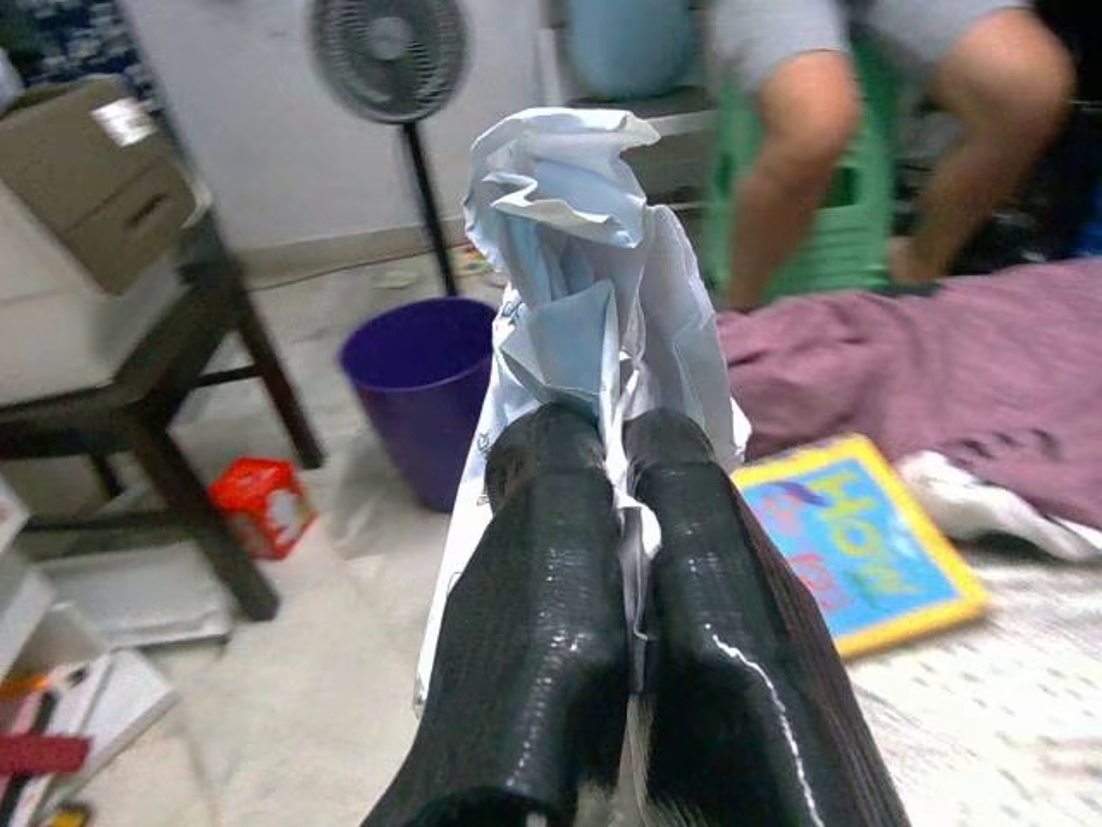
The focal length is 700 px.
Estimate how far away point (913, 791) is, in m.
0.385
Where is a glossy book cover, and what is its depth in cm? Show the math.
Position in the image: (861, 543)
Endpoints: (805, 448), (922, 637)
Size in pixels = sqrt((922 - 805)^2 + (637 - 448)^2) = 222 px
Actual size: about 16.7 cm
Depth = focal length * actual size / size in pixels = 700 * 16.7 / 222 = 52.7 cm
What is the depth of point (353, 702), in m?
0.907
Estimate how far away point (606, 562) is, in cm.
6.2
